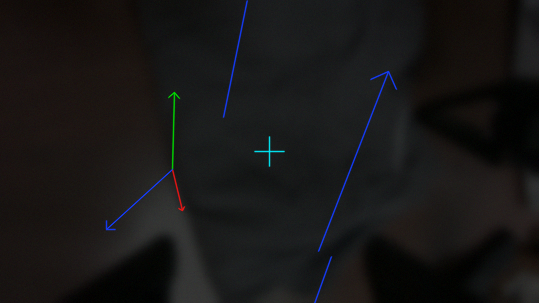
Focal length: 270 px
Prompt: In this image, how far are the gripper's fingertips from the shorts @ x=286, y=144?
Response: 16.3 cm

